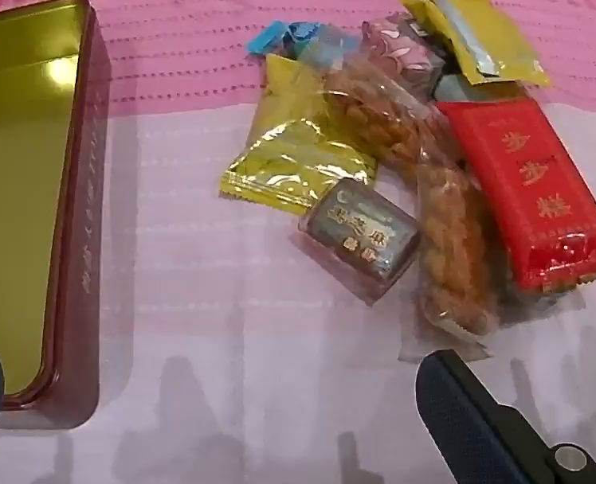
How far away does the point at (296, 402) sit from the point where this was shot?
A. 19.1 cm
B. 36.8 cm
A.
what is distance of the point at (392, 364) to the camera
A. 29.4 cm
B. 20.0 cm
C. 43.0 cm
B.
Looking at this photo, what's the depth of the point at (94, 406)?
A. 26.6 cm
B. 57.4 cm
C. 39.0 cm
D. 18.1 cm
D.
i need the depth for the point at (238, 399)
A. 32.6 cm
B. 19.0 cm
B.
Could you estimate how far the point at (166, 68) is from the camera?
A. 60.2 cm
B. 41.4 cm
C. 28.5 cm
C.
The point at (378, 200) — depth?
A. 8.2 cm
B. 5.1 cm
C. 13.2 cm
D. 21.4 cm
D.
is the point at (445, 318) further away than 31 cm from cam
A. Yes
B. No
B.
